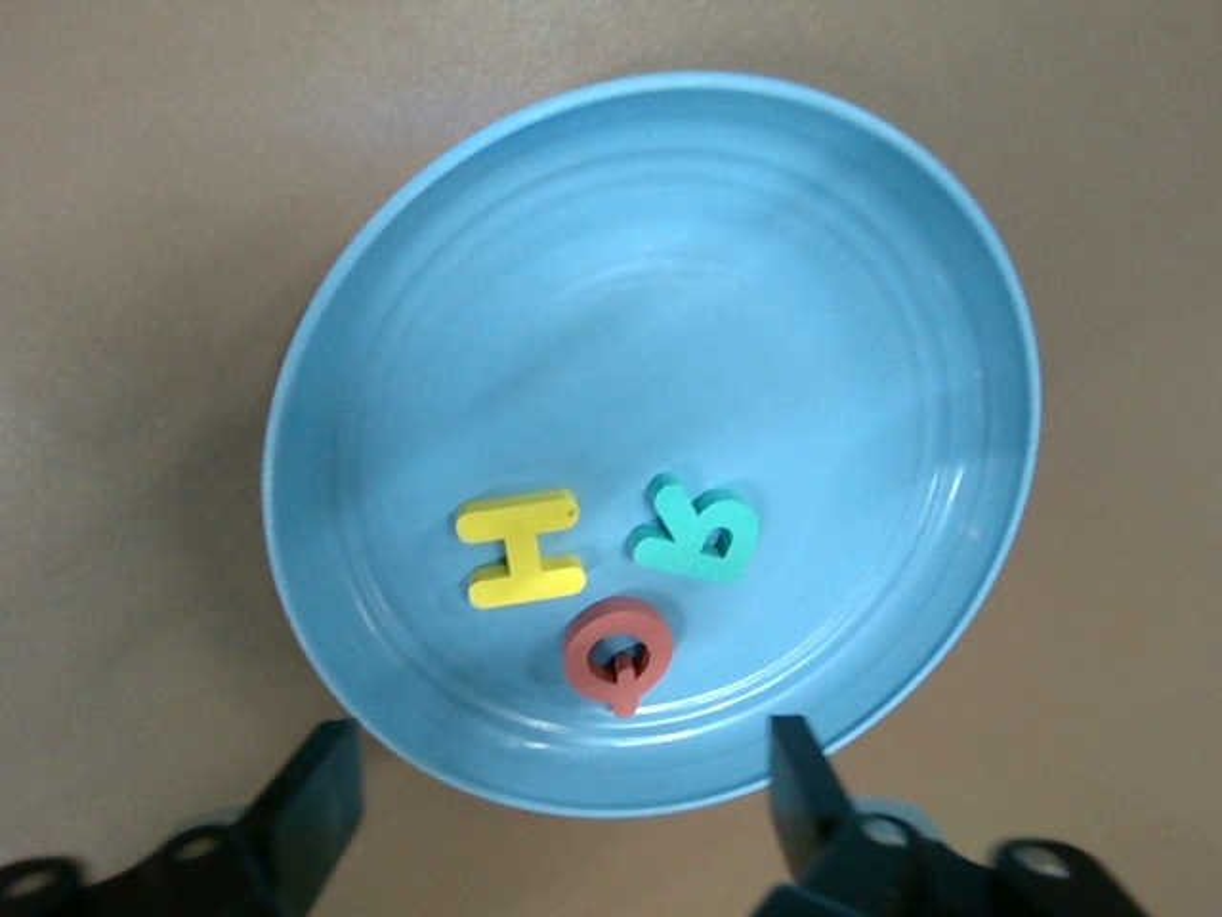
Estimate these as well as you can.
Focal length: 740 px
Width-wise, the blue plate comes in at 7.6 in.
From the lens, the blue plate is about 7.5 in away.
